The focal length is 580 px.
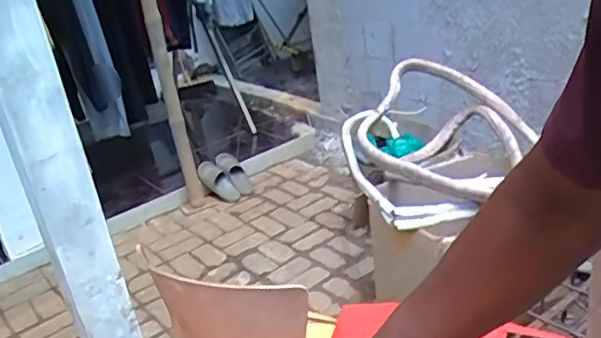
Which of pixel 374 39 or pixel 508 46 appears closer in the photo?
pixel 508 46

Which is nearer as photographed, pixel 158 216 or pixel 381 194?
pixel 381 194

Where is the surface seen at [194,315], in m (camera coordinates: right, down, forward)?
(-0.192, 0.265, 1.058)

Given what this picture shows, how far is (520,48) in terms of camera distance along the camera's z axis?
7.443 feet

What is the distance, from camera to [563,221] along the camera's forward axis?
0.435 metres

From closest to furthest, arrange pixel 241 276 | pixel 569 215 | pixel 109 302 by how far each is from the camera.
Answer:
pixel 569 215 < pixel 109 302 < pixel 241 276

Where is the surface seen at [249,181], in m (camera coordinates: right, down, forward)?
(-0.249, 0.062, 2.859)

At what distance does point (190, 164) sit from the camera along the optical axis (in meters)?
2.784

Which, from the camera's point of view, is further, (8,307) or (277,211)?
(277,211)

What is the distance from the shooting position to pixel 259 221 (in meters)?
2.575

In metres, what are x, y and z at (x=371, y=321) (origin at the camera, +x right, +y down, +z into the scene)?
(0.151, 0.325, 1.246)

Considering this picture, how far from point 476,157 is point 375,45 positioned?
0.970 metres

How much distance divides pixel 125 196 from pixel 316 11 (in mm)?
1286

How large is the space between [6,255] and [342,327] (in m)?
1.770

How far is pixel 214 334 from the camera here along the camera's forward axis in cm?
106.0

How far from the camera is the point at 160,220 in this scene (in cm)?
265.5

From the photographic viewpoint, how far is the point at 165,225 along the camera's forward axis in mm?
2629

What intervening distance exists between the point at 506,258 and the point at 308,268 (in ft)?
5.886

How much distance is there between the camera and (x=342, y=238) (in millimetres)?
2381

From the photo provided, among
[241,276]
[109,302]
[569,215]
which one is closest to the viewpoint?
[569,215]

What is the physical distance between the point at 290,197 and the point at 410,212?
48.41 inches

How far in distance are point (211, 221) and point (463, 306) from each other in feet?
7.240

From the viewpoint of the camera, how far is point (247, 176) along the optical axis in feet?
9.427
